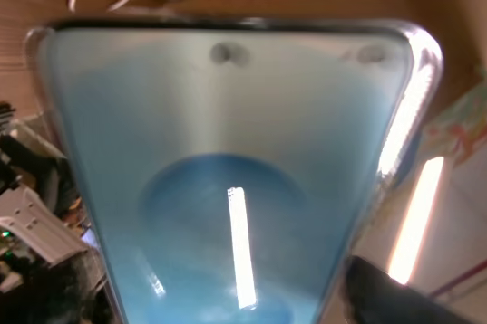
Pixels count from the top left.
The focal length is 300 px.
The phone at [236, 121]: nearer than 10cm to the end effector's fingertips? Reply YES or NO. YES
